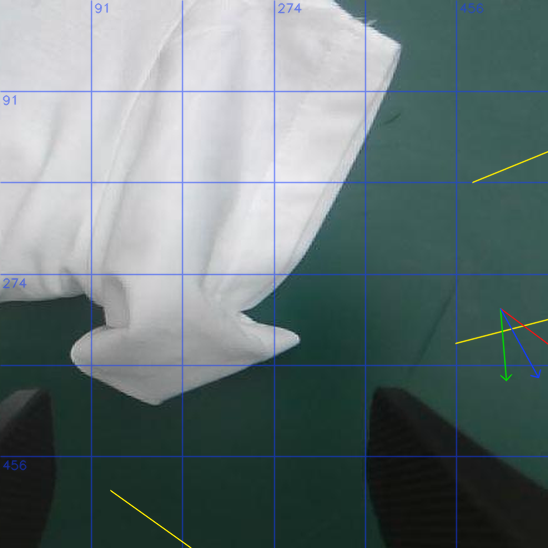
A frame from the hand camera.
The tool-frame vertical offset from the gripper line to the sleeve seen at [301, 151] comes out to 3.1 cm up.
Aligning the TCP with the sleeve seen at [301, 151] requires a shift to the right.
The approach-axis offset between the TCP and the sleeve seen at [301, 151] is 13.9 cm.
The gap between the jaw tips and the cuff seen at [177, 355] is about 9.9 cm.
